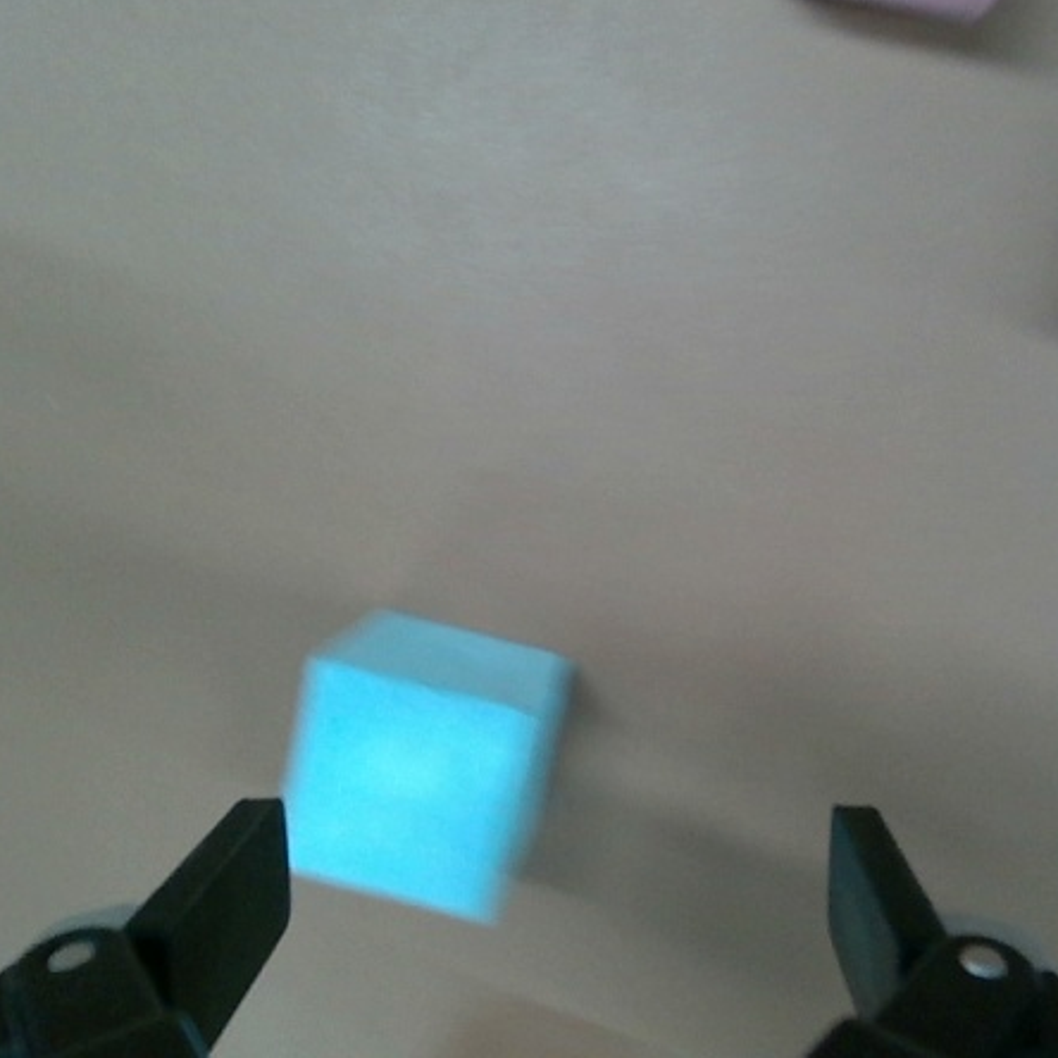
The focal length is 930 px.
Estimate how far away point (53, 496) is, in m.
0.311
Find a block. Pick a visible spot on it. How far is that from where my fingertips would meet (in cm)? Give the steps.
Where the fingertips would meet: at (567, 825), depth: about 16.4 cm
Block: at (427, 723), depth: about 24.3 cm
Ahead = object depth - fingertip depth = 24.3 - 16.4 = 7.9 cm
Right of the fingertips: about -4.2 cm
Down from the fingertips: about 0.2 cm
Total distance = sqrt(ahead^2 + right^2 + down^2) = sqrt(7.9^2 + (-4.2)^2 + 0.2^2) = 8.9 cm
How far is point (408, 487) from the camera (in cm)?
29.7
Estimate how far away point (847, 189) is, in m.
0.275
